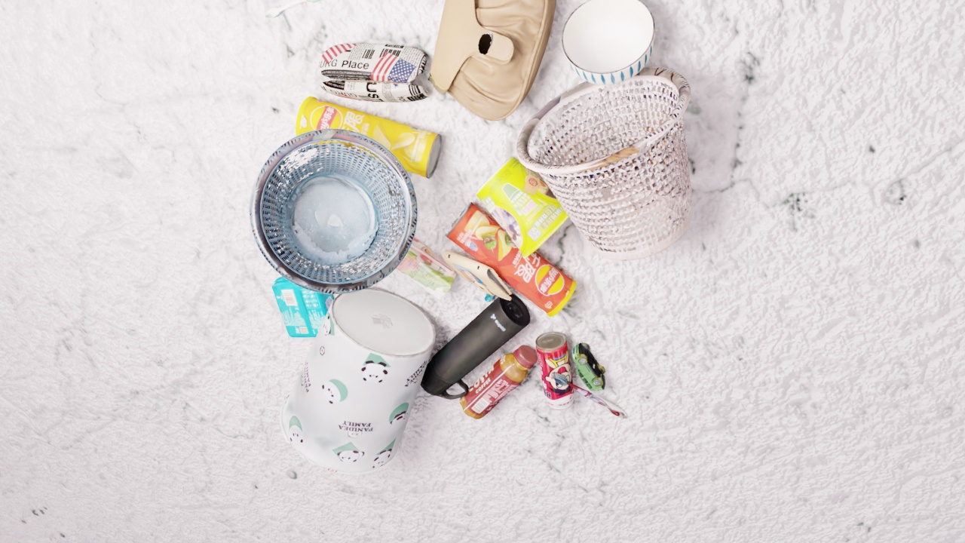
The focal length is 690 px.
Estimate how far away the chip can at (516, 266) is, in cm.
109.4
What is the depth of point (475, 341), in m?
1.172
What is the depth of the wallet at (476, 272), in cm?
111.1
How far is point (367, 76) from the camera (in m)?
0.968
